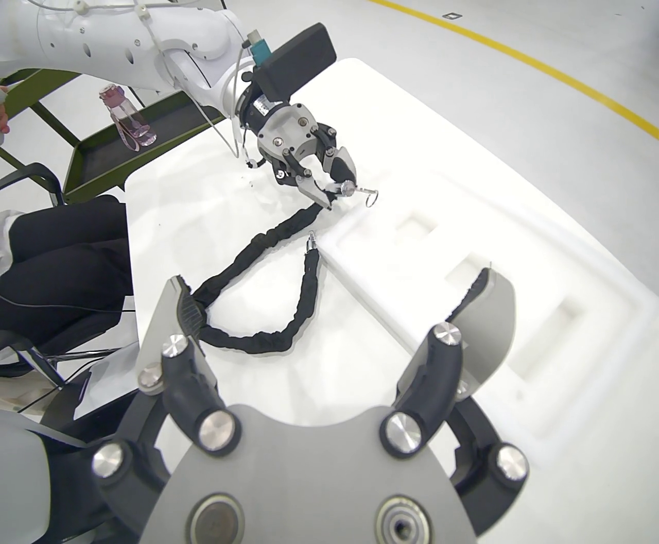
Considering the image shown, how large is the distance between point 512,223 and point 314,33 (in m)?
0.286

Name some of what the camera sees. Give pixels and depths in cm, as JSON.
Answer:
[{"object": "pink bottle", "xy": [129, 120], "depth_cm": 88.7}]

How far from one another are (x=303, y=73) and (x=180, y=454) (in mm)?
425

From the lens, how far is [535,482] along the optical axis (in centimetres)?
19.7

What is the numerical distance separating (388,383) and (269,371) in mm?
142

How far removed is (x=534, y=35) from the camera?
1406 millimetres

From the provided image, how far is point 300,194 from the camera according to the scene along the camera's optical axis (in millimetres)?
408

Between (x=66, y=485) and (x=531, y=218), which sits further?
(x=66, y=485)

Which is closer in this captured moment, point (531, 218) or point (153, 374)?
point (153, 374)

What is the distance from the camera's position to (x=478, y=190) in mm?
301

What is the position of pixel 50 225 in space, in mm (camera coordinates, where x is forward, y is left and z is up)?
(564, 646, 90)

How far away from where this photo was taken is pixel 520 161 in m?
1.025

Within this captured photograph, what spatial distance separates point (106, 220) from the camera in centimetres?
59.4

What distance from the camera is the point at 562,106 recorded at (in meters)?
1.111

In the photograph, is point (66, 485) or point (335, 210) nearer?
point (335, 210)

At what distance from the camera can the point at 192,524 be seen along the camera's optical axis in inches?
1.68

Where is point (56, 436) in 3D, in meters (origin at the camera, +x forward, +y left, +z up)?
(0.447, 0.524, -0.350)

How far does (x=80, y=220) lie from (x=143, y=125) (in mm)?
561
